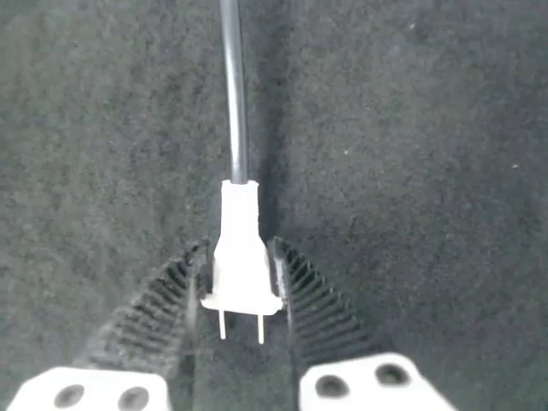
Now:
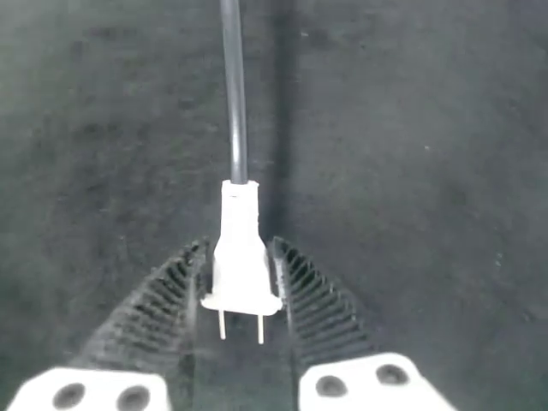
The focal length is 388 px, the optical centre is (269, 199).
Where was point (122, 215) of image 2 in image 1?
[190, 180]
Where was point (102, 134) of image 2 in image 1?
[184, 92]
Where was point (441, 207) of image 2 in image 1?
[514, 228]
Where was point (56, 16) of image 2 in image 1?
out of view
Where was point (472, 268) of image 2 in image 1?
[530, 292]
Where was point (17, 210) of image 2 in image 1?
[81, 156]
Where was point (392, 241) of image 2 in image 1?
[459, 253]
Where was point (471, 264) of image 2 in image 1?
[530, 288]
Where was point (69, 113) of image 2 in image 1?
[153, 64]
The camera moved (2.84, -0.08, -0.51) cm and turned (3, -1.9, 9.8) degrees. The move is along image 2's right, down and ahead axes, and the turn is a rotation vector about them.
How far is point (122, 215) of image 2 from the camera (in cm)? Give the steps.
Same point in image 1: (190, 180)
Lens distortion: small
With the camera's turn undone = (190, 180) rotated by (-3, 1.9, -9.8) degrees = (203, 213)
Shift in x = 203 − 122 = 81 px
Pixels from centre = 203 − 269 = -66 px
Depth = (focal length × move right − pixels from centre × move ahead) / shift = (388 × 2.84 − (-66) × (-0.51)) / 81 = (1101.92 − 33.66) / 81 = 1068.26 / 81 = 13.2 cm
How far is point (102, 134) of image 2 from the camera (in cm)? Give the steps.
Same point in image 1: (184, 92)
Lens distortion: small
With the camera's turn undone = (184, 92) rotated by (-3, 1.9, -9.8) degrees = (183, 129)
Shift in x = 183 − 102 = 81 px
Pixels from centre = 183 − 269 = -86 px
Depth = (focal length × move right − pixels from centre × move ahead) / shift = (388 × 2.84 − (-86) × (-0.51)) / 81 = (1101.92 − 43.86) / 81 = 1058.06 / 81 = 13.1 cm
